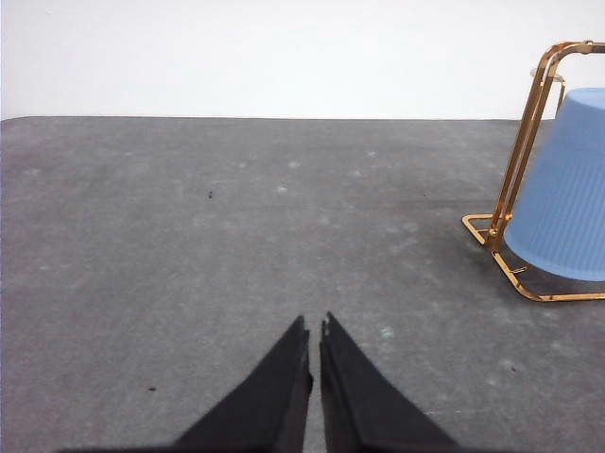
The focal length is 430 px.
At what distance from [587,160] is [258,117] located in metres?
0.530

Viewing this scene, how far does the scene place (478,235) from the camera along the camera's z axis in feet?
1.328

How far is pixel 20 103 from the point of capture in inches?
26.21

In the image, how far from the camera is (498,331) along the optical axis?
299mm

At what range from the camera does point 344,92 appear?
0.694 m

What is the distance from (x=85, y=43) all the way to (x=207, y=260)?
47.3 cm

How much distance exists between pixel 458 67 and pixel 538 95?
0.411 metres

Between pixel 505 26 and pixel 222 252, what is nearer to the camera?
pixel 222 252

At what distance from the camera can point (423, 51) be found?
671 millimetres

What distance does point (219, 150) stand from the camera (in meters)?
0.577

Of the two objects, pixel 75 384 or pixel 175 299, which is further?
pixel 175 299

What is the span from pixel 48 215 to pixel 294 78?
411mm

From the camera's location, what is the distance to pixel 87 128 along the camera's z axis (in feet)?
2.079

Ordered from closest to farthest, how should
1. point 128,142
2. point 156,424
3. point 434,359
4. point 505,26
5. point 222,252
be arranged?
point 156,424 < point 434,359 < point 222,252 < point 128,142 < point 505,26

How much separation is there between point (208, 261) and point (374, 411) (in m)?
0.295

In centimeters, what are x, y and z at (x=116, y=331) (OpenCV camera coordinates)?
(-13.1, 7.0, 28.5)

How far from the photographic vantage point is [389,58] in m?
0.673

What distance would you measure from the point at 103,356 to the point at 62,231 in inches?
6.71

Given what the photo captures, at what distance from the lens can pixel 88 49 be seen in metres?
0.636

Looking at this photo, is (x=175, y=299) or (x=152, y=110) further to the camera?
(x=152, y=110)

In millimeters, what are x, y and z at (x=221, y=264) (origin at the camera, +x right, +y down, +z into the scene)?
(-77, 32, 354)

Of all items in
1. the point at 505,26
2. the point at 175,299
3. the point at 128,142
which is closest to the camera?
the point at 175,299

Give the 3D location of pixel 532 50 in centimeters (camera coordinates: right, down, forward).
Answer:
(34.3, -27.7, 68.1)
